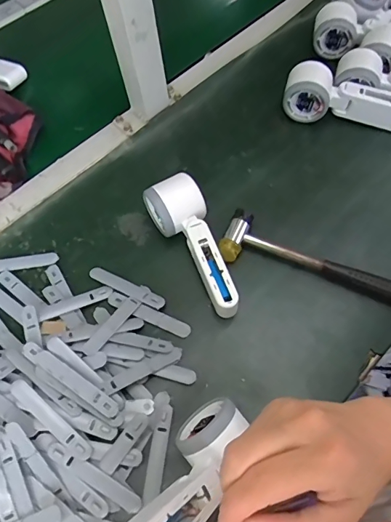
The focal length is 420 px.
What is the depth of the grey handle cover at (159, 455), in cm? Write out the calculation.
Endpoints: (165, 391), (151, 501)
True size: about 10.1 cm
Size in pixels = sqrt((165 - 151)^2 + (501 - 391)^2) = 111 px
Depth = focal length * true size / size in pixels = 420 * 10.1 / 111 = 38.2 cm
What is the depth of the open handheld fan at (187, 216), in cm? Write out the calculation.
Endpoints: (163, 180), (232, 317)
True size: about 16.3 cm
Size in pixels = sqrt((232 - 163)^2 + (317 - 180)^2) = 153 px
Depth = focal length * true size / size in pixels = 420 * 16.3 / 153 = 44.7 cm
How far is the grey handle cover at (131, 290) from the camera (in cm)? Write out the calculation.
Endpoints: (90, 270), (164, 304)
True size: about 8.8 cm
Size in pixels = sqrt((164 - 90)^2 + (304 - 270)^2) = 81 px
Depth = focal length * true size / size in pixels = 420 * 8.8 / 81 = 45.6 cm
